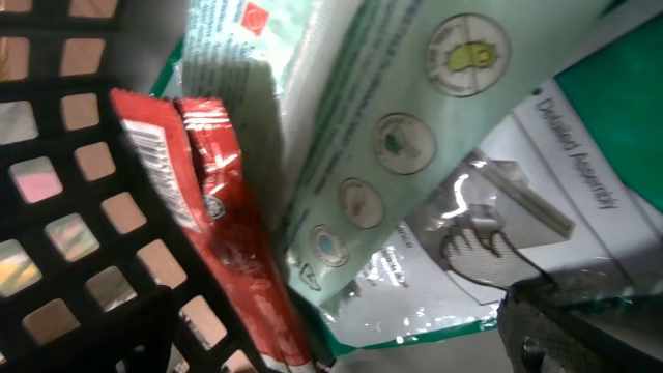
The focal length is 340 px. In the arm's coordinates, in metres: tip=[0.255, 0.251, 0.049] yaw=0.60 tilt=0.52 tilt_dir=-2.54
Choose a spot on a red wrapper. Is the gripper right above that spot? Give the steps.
Red wrapper: pixel (222, 227)
Going straight down, the gripper lands at: (342, 291)
Offset right in the picture ≈ -0.028 m
Offset up in the picture ≈ 0.023 m
Picture right, in the arm's axes = (cos(yaw), sin(yaw)) = (cos(0.60), sin(0.60)) = (0.825, 0.565)
Picture up, in the arm's axes = (-sin(yaw), cos(yaw)) = (-0.565, 0.825)
Move = offset right * picture right + offset up * picture up = -0.028 * (0.825, 0.565) + 0.023 * (-0.565, 0.825) = (-0.036, 0.003) m
Target = tip + move = (0.255, 0.251) + (-0.036, 0.003) = (0.219, 0.254) m
Length of the move = sqrt((-0.036)^2 + 0.003^2) = 0.036 m
Lined up (within 0.02 m)? 0.036 >= 0.02, so no
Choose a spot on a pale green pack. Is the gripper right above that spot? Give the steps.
Pale green pack: pixel (442, 61)
Going straight down, the gripper lands at: (342, 291)
Offset right in the picture ≈ 0.021 m
Offset up in the picture ≈ 0.067 m
Picture right, in the arm's axes = (cos(yaw), sin(yaw)) = (cos(0.60), sin(0.60)) = (0.825, 0.565)
Picture up, in the arm's axes = (-sin(yaw), cos(yaw)) = (-0.565, 0.825)
Move = offset right * picture right + offset up * picture up = 0.021 * (0.825, 0.565) + 0.067 * (-0.565, 0.825) = (-0.021, 0.067) m
Target = tip + move = (0.255, 0.251) + (-0.021, 0.067) = (0.234, 0.318) m
Length of the move = sqrt((-0.021)^2 + 0.067^2) = 0.070 m
Lined up (within 0.02 m)? 0.070 >= 0.02, so no
